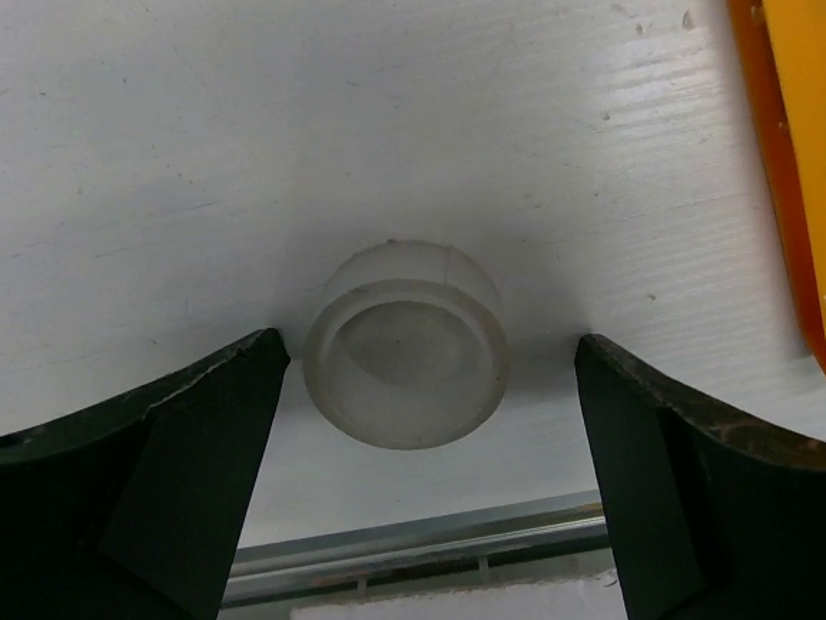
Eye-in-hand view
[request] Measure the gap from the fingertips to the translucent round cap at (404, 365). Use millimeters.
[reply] Approx. 10 mm.
